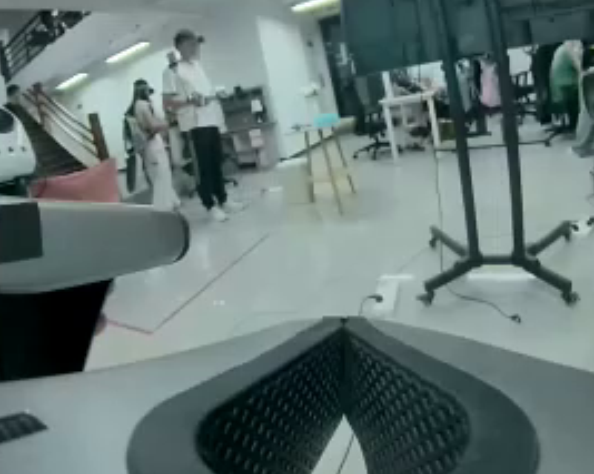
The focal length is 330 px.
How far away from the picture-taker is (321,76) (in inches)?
186.56

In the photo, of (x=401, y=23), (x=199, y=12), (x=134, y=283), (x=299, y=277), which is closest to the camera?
(x=401, y=23)

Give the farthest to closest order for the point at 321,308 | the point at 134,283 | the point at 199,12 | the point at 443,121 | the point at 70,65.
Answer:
the point at 70,65 > the point at 199,12 > the point at 443,121 > the point at 134,283 > the point at 321,308

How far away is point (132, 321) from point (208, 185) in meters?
1.939

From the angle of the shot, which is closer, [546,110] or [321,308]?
[321,308]

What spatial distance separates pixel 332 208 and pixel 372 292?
1374 mm

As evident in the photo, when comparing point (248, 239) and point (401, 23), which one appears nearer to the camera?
point (401, 23)

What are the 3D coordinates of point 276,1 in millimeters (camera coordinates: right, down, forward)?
(-414, -3529, 4335)

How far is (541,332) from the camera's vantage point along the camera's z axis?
1056mm

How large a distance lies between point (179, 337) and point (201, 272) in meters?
0.703

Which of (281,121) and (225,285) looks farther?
(281,121)

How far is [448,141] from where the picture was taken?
3.882m

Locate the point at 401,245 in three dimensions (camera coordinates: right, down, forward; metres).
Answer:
(0.629, 0.069, 2.012)

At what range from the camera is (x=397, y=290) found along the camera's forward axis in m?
1.594

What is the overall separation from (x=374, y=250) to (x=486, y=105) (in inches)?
101.85

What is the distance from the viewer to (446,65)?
1113mm

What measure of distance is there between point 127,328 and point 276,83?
390.9 cm

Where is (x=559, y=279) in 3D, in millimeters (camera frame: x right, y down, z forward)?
(997, 215, 1101)

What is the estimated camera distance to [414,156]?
387.0 centimetres

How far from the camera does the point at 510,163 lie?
1.144 meters

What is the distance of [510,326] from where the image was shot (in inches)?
45.20

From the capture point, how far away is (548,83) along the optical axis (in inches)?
106.65

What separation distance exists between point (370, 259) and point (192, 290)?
1.144m
